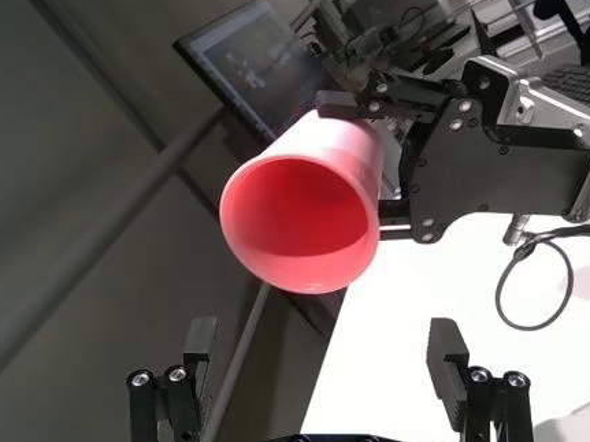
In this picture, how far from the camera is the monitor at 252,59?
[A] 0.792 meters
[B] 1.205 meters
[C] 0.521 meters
[B]

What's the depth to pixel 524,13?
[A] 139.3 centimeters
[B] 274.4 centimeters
[B]

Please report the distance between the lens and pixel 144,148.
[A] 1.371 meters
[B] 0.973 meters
[A]

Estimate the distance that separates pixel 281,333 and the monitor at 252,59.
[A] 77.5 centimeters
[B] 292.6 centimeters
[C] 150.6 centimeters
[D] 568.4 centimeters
[A]

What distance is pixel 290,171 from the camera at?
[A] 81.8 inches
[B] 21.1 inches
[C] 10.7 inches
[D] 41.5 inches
[C]

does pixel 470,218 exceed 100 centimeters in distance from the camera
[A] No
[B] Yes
[A]

